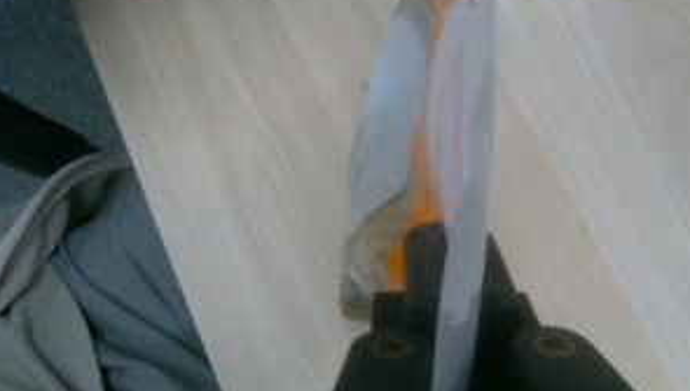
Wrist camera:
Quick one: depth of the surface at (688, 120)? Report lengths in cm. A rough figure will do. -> 20 cm.
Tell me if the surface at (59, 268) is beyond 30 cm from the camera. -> Yes.
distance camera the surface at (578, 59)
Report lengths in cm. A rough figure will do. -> 22 cm.
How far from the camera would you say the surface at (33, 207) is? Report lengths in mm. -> 366 mm.
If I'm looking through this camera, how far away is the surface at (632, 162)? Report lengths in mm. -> 208 mm.
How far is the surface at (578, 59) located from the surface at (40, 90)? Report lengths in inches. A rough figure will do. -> 44 in.
